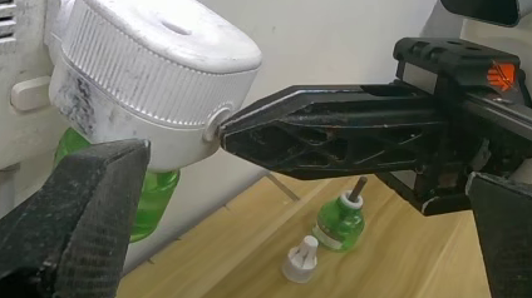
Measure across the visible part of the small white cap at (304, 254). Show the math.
Actual size ≈ 4.0 cm
Edge pixels: (293, 280), (312, 237)
Apparent size = √((312 - 293)² + (280 - 237)²) = 47 px
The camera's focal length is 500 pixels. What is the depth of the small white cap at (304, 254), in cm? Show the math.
Distance from the camera = focal length · actual size / apparent size = 500 · 4.0 / 47 = 42.6 cm
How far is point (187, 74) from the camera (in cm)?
13.8
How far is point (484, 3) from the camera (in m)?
0.155
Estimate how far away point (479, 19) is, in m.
0.160
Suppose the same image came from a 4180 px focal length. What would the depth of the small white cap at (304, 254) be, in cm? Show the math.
Distance from the camera = focal length · actual size / apparent size = 4180 · 4.0 / 47 = 355.7 cm
